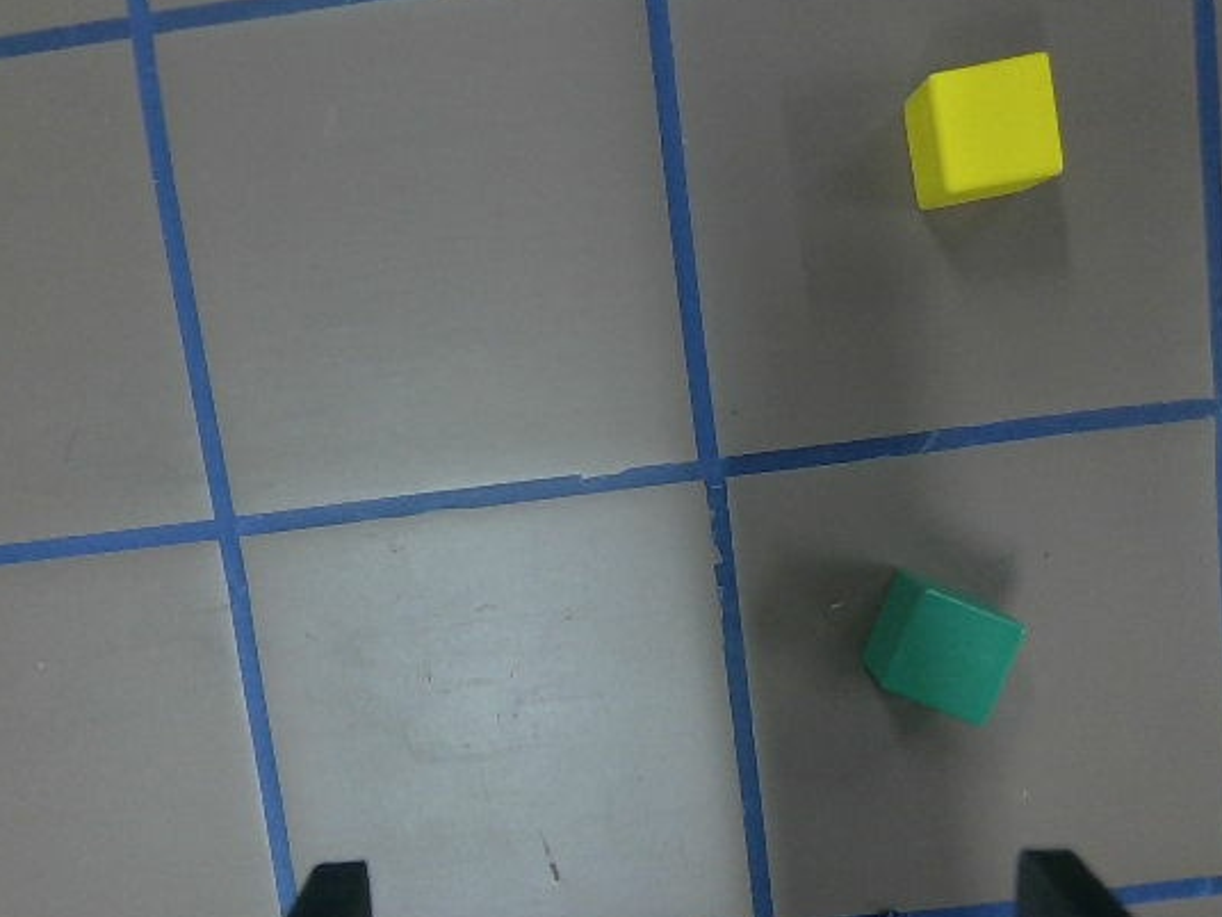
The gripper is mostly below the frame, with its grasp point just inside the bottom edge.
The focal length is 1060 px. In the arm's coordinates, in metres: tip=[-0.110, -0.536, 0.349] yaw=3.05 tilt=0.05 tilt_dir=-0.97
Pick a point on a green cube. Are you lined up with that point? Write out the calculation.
Green cube: at (940, 648)
Where the gripper would land: (657, 560)
Offset right in the picture ≈ 0.123 m
Offset up in the picture ≈ -0.034 m
Picture right, in the arm's axes = (cos(yaw), sin(yaw)) = (cos(3.05), sin(3.05)) = (-0.996, 0.091)
Picture up, in the arm's axes = (-sin(yaw), cos(yaw)) = (-0.091, -0.996)
Move = offset right * picture right + offset up * picture up = 0.123 * (-0.996, 0.091) + (-0.034) * (-0.091, -0.996) = (-0.119, 0.045) m
Target = tip + move = (-0.110, -0.536) + (-0.119, 0.045) = (-0.229, -0.491) m
Length of the move = sqrt((-0.119)^2 + 0.045^2) = 0.127 m
Lined up (within 0.02 m)? 0.127 >= 0.02, so no
